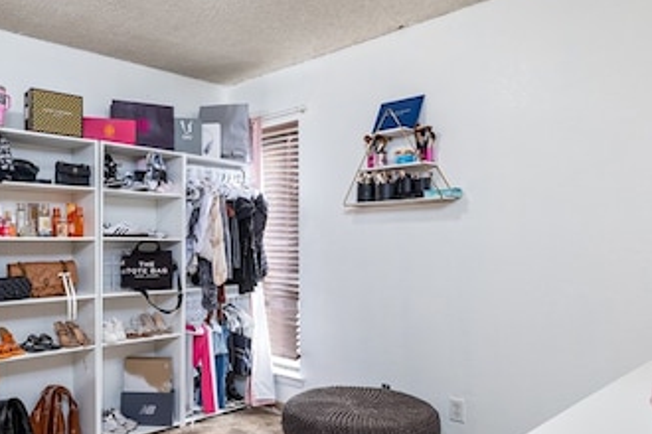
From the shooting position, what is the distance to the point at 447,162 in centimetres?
338

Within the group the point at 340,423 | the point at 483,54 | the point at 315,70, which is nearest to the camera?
the point at 340,423

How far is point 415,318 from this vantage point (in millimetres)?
3449

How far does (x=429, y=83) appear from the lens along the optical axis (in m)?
3.46

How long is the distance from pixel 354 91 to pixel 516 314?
1753 mm

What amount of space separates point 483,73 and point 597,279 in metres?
1.25

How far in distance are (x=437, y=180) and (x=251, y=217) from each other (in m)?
1.32

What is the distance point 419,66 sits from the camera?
3504 mm

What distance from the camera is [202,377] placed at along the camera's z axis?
3.77m

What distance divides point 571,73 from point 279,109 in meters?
1.97

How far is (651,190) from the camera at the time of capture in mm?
2821

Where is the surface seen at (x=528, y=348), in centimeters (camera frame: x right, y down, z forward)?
(103, 71, 307)

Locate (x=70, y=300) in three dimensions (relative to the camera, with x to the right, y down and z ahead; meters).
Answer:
(-1.60, 0.52, 2.99)

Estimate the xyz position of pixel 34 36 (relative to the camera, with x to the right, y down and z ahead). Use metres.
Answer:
(-1.91, -1.19, 3.18)

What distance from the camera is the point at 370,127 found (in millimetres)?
3702

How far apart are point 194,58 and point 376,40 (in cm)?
129

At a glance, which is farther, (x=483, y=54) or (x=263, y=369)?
(x=263, y=369)

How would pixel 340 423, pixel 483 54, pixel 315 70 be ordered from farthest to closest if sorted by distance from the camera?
pixel 315 70 → pixel 483 54 → pixel 340 423

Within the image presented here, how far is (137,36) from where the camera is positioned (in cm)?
333

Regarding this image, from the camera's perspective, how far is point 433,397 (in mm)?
3347

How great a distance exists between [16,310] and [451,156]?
2.85 m

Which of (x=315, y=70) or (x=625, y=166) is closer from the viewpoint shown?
(x=625, y=166)
